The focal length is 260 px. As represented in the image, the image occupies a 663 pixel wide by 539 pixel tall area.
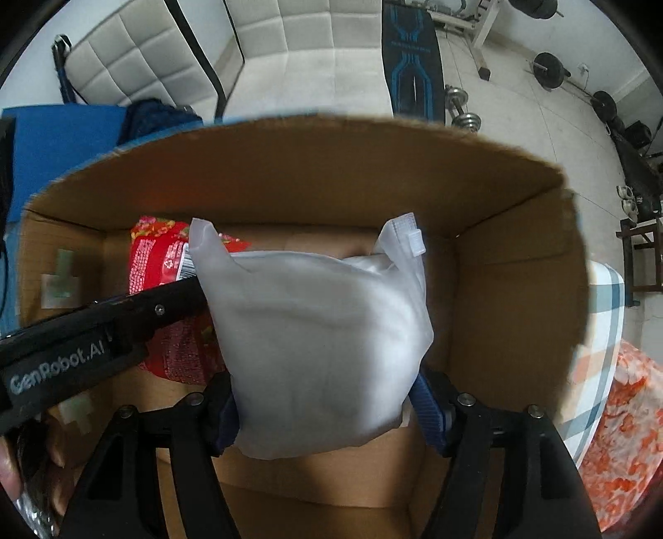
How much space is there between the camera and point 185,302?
0.324 feet

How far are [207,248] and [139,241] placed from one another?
0.212 feet

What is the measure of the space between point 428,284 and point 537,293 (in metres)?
0.079

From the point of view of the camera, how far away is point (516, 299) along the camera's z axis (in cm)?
9.1

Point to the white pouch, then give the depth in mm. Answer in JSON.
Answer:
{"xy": [318, 340], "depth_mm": 82}

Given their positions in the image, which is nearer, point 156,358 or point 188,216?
point 156,358

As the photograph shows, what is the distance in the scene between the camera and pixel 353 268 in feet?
0.291

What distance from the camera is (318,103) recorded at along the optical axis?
468 millimetres

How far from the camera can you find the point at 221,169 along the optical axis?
8.6 cm

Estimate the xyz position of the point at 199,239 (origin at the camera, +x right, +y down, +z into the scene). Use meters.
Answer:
(-0.052, -0.017, 0.093)

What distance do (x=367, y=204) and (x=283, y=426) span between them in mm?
102

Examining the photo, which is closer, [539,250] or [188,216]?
[539,250]

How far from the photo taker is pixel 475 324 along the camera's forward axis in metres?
0.127

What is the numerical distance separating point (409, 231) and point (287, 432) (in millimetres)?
92

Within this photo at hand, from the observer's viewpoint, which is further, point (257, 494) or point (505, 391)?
point (257, 494)

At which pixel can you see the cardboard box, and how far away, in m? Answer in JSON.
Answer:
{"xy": [518, 232], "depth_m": 0.088}

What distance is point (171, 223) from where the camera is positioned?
0.414 feet

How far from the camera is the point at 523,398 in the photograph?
2.99 inches

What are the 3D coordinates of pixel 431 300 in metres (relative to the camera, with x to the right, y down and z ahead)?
(0.065, 0.012, 0.153)
